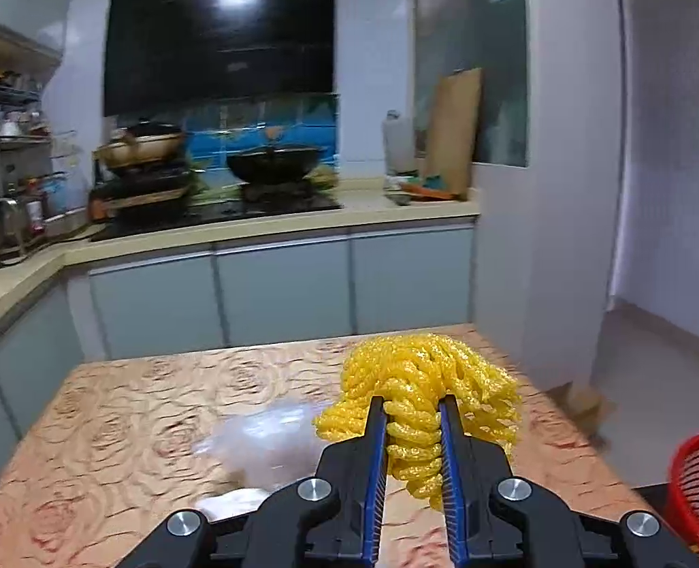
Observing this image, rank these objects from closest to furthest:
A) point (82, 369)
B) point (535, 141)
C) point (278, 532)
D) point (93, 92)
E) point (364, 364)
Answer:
1. point (278, 532)
2. point (364, 364)
3. point (82, 369)
4. point (535, 141)
5. point (93, 92)

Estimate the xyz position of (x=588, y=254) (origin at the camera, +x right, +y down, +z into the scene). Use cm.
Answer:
(64.1, -8.8, 100.5)

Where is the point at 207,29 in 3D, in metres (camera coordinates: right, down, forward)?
(-0.521, -0.882, 1.214)

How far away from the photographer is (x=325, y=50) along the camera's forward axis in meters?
1.351

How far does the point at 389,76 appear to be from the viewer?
5.000ft

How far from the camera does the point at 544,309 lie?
1.021 meters

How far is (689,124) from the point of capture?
1.497 meters

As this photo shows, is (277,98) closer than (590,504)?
No

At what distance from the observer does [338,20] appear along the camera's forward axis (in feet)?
4.597

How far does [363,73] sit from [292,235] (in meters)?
0.834

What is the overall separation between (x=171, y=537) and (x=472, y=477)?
60 millimetres

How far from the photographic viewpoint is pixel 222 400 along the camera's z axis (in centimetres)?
47.9

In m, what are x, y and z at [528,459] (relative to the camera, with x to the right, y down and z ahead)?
(0.167, 0.167, 0.347)

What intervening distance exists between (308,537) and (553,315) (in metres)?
1.120

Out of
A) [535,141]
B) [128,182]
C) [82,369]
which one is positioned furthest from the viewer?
[128,182]

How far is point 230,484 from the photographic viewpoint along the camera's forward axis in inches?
13.66

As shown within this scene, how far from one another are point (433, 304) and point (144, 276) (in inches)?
32.55

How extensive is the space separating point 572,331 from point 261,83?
1.303 meters

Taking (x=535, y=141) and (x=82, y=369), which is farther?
(x=535, y=141)

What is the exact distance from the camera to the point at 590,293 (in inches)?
41.39

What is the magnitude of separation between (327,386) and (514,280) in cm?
72.3

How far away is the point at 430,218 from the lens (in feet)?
3.792
